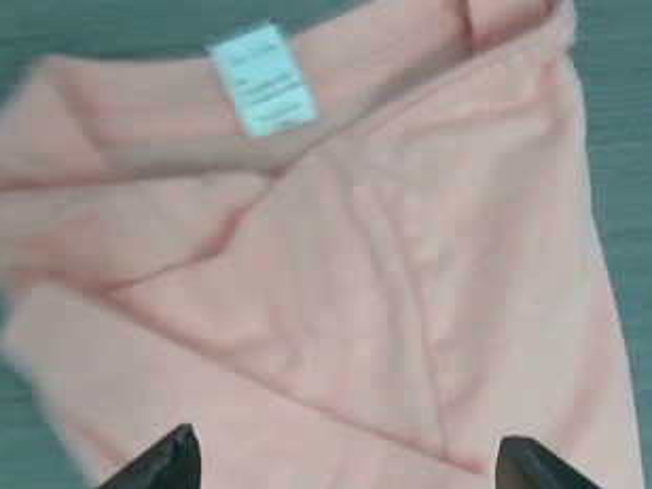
the spot at 523,475 observed depth: 120 mm
the spot at 70,341 observed depth: 286 mm
the spot at 648,373 observed depth: 323 mm
the spot at 506,329 observed depth: 311 mm
the spot at 566,312 observed depth: 315 mm
